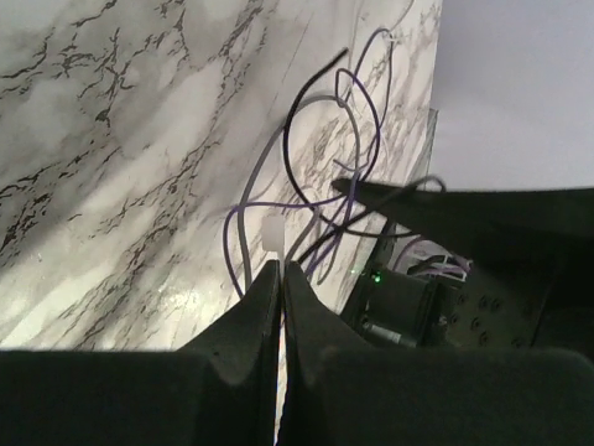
camera range to the spot at 406,364:
0.034 m.
larger camera distance the spot at 183,304 or the spot at 11,216:
The spot at 183,304.
straight-line distance the spot at 271,186 to the spot at 11,216:
0.145 m.
sensor-to-spot at 219,5 distance:
0.169 m.
